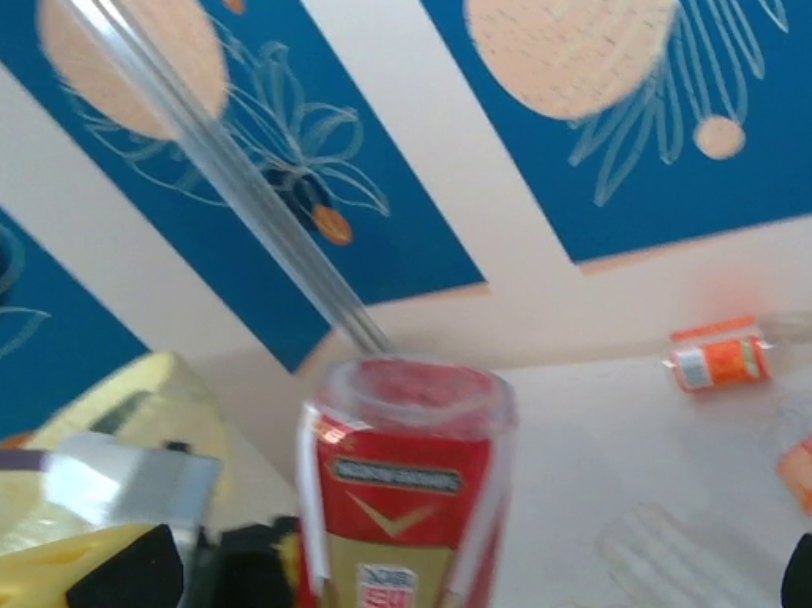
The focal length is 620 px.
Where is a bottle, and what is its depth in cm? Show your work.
Pixel: (397, 542)
Edge pixels: (301, 523), (499, 542)
Size in pixels = sqrt((499 - 301)**2 + (542 - 523)**2) = 199 px
Physical size ~ 6.1 cm
Distance from the camera = focal length * physical size / size in pixels = 620 * 6.1 / 199 = 19.0 cm
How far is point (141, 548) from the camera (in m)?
0.085
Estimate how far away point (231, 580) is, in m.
0.235
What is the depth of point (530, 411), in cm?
72.3
